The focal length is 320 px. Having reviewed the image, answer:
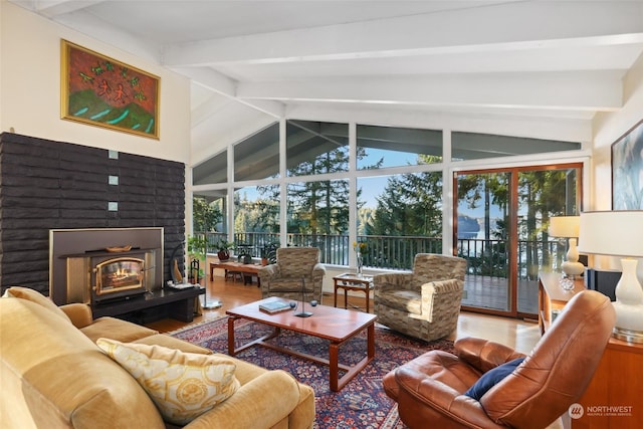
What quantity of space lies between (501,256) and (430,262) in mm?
1199

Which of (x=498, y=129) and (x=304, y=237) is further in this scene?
(x=304, y=237)

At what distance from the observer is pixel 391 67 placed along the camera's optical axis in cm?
374

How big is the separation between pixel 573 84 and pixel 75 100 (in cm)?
509

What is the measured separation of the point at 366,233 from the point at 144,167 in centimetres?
346

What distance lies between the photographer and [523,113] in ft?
12.7

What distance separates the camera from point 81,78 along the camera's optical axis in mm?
3480

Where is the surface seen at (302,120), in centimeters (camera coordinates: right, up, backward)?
(-34, 175, -601)

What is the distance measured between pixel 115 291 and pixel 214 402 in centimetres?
304

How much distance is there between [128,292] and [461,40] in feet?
13.8

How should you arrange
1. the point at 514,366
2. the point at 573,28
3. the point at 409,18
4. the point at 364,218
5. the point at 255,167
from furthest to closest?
1. the point at 255,167
2. the point at 364,218
3. the point at 409,18
4. the point at 573,28
5. the point at 514,366

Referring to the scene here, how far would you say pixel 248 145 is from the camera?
271 inches

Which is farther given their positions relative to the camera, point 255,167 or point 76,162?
point 255,167

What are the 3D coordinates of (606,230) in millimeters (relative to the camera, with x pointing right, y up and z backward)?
(1548, -87, -1760)

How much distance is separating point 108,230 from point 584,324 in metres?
4.29

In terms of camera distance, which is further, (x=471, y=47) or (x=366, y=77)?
(x=366, y=77)

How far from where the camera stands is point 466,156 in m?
4.57

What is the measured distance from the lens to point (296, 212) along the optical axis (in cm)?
629

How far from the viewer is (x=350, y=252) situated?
565 cm

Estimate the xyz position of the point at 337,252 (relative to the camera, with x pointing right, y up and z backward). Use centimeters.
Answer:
(28, -69, -588)

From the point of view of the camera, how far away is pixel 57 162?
131 inches

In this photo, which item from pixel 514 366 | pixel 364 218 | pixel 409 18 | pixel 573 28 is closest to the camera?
pixel 514 366

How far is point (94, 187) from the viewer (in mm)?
3648
